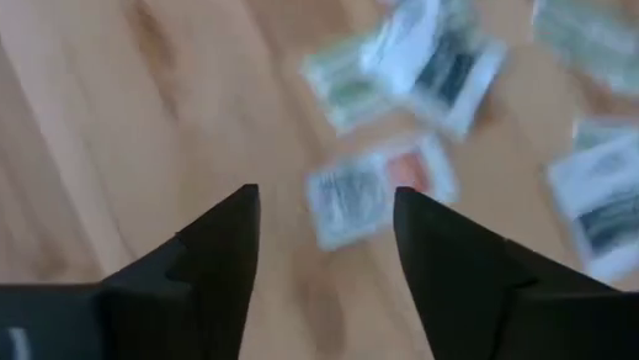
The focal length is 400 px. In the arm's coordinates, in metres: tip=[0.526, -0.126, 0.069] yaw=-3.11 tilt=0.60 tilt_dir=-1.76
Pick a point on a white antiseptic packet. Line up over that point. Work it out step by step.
White antiseptic packet: pixel (605, 180)
Where the gripper would land: (309, 218)
Offset right in the image ≈ 0.132 m
Offset up in the image ≈ 0.017 m
Image right, in the arm's axes = (cos(yaw), sin(yaw)) = (cos(-3.11), sin(-3.11)) = (-1.000, -0.032)
Image up, in the arm's axes = (-sin(yaw), cos(yaw)) = (0.032, -1.000)
Move = offset right · image right + offset up · image up = 0.132 · (-1.000, -0.032) + 0.017 · (0.032, -1.000) = (-0.131, -0.021) m
New position = tip + move = (0.526, -0.126) + (-0.131, -0.021) = (0.395, -0.147) m
Length of the move = √((-0.131)² + (-0.021)²) = 0.133 m
Lined up before moving (within 0.02 m)? 0.133 ≥ 0.02, so no
